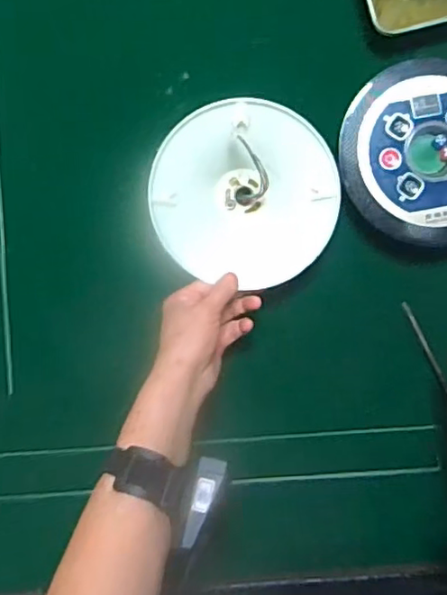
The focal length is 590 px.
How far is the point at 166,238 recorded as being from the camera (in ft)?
1.98

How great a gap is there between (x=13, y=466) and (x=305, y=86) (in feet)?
1.77

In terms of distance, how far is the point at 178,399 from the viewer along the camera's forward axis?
1.742 feet

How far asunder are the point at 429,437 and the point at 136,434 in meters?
0.34

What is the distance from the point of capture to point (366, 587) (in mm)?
720

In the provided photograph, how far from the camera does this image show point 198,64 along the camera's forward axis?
0.66 meters

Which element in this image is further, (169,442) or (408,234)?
(408,234)

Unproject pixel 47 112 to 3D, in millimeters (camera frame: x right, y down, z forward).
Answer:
(-201, -214, 656)

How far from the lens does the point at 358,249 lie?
0.66 metres

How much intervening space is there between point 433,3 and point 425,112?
0.464 ft

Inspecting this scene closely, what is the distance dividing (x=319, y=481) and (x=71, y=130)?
496mm

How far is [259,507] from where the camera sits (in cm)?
70.9

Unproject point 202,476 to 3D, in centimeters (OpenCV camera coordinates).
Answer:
(-1.6, 13.9, 49.2)

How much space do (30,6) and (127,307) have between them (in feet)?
1.18

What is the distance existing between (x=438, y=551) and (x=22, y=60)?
70.8 cm

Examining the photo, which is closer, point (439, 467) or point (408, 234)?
point (408, 234)

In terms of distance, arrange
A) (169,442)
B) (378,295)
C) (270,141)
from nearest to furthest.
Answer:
(169,442) → (270,141) → (378,295)

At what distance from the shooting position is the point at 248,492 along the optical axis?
2.332 ft

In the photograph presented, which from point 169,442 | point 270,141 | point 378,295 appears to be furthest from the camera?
point 378,295

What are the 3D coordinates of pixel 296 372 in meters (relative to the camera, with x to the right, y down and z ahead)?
(0.086, 0.084, 0.706)

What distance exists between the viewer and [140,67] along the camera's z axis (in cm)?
65.6

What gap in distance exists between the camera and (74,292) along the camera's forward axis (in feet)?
2.29

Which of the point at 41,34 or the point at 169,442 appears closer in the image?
the point at 169,442
